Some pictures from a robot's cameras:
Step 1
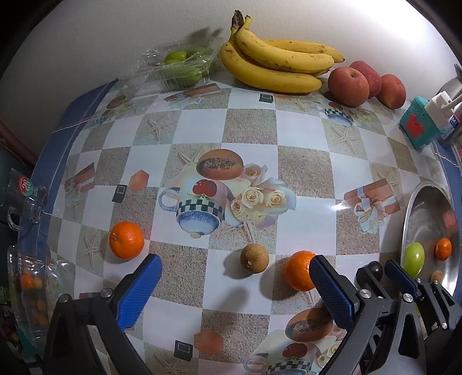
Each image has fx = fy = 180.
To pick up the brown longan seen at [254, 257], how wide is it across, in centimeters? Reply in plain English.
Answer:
About 2.5 centimetres.
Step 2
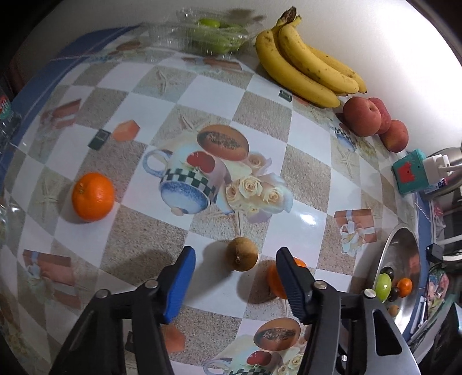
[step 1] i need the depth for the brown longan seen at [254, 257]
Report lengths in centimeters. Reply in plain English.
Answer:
Depth: 14.2 centimetres.
